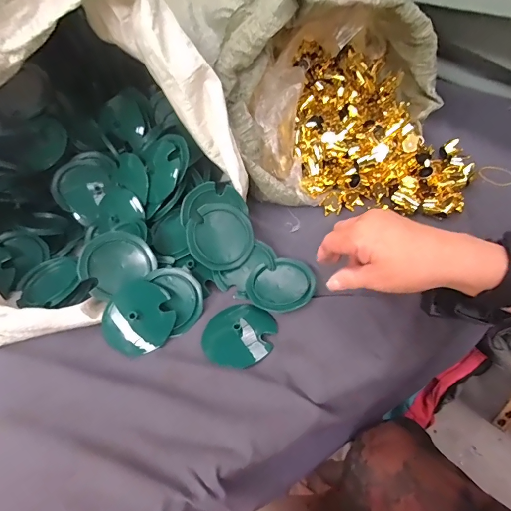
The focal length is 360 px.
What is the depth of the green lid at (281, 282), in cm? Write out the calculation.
Opposite edges: (245, 285), (316, 285)
Actual size ≈ 7.9 cm
Size in the image = 316 - 245 = 71 px
Distance = focal length · actual size / size in the image = 360 · 7.9 / 71 = 40.1 cm
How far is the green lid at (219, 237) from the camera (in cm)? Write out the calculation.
Opposite edges: (186, 237), (254, 237)
Actual size ≈ 7.9 cm
Size in the image = 254 - 186 = 68 px
Distance = focal length · actual size / size in the image = 360 · 7.9 / 68 = 41.8 cm
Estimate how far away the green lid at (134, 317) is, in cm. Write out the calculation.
Opposite edges: (139, 278), (139, 355)
Actual size ≈ 8.3 cm
Size in the image = 355 - 278 = 77 px
Distance = focal length · actual size / size in the image = 360 · 8.3 / 77 = 38.8 cm
